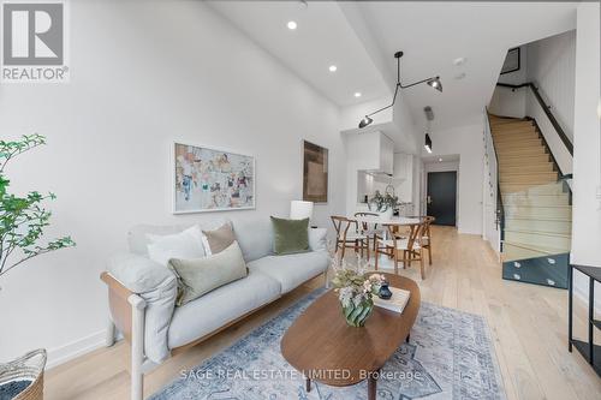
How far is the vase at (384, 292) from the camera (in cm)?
158.6
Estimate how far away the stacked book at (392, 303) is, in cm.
154.5
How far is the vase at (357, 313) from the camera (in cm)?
129.2
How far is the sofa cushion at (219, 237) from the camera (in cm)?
193.0
